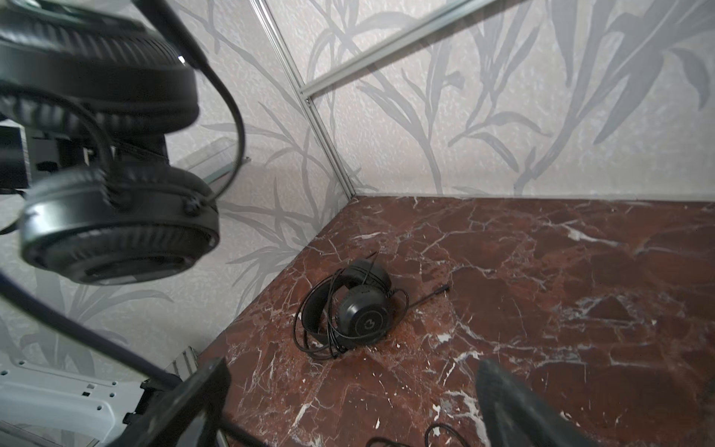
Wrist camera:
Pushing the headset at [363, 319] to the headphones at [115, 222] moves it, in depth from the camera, closer
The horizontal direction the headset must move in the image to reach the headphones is left.
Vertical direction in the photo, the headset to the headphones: up.
